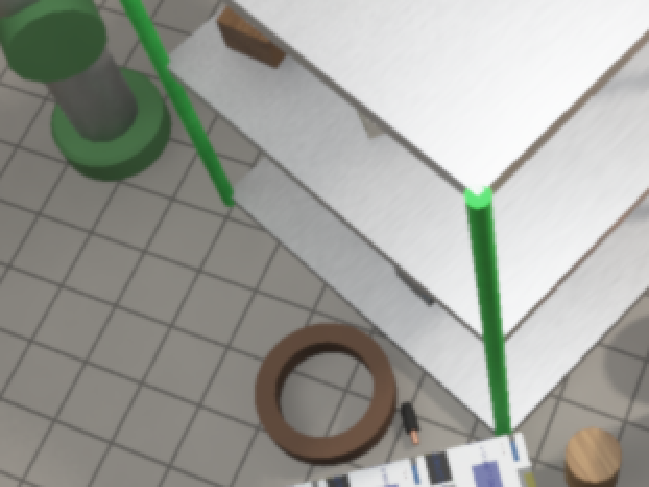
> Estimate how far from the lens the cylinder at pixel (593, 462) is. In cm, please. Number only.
85.4
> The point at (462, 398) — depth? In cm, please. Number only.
93.2
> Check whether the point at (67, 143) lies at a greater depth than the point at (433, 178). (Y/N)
Y
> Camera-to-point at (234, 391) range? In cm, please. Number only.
97.9
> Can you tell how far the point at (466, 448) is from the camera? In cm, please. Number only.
85.4
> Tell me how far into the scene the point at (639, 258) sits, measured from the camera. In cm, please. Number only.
95.7
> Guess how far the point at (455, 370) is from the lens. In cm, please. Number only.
94.2
